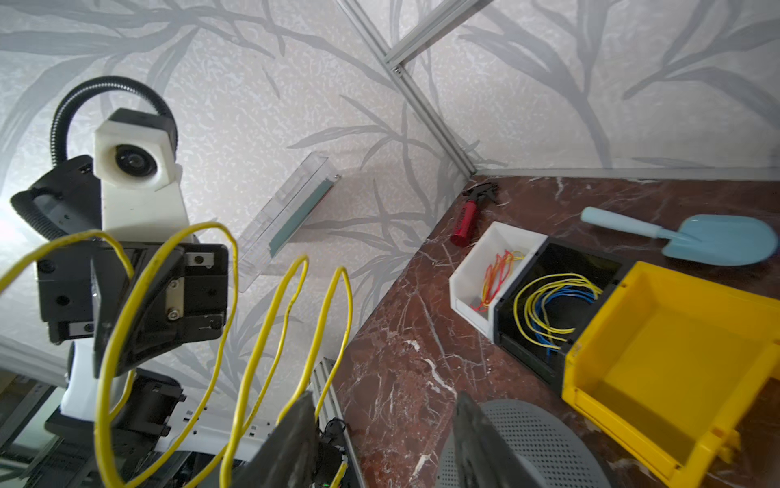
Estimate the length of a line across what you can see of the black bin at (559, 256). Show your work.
Real size ≈ 17.9 cm
Edges: (521, 362), (585, 248)
Size in pixels = √((585 − 521)² + (362 − 248)²) = 131 px
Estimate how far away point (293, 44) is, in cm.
65.7
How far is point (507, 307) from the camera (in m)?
0.437
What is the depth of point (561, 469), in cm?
28.7
